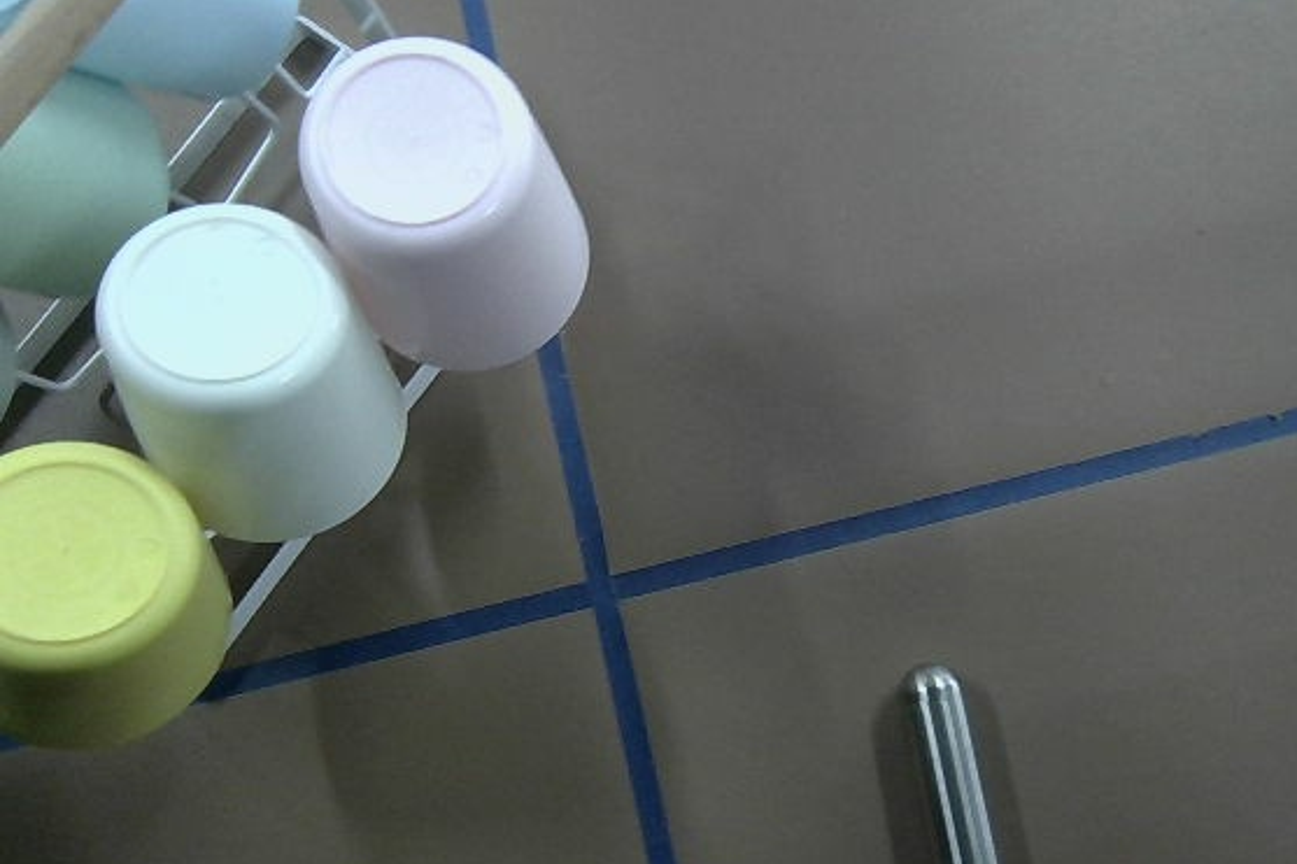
how long is the thing, the cup near (x=448, y=213)
[centimetres] Use a full sentence. The maximum extent of the cup near (x=448, y=213) is roughly 9.0 cm.
Identify the one closer to the camera: the cup near (x=448, y=213) or the metal rod near (x=934, y=690). Use a full sentence. Out of the cup near (x=448, y=213) and the metal rod near (x=934, y=690), closest to the camera is the cup.
Compared to 3 cm, is the cup near (x=448, y=213) wider? Yes.
